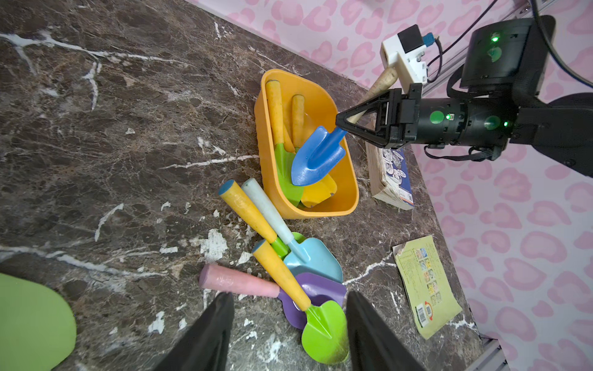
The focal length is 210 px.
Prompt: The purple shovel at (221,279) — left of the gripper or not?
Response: Yes.

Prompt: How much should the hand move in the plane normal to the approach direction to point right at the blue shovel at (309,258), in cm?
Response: 3.0 centimetres to the right / 14.6 centimetres down.

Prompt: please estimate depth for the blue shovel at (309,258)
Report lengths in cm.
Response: Roughly 31.3 centimetres.

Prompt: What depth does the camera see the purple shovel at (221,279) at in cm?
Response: Roughly 23.8 centimetres.

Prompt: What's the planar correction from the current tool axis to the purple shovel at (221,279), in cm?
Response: 7.9 centimetres to the left / 11.0 centimetres down.

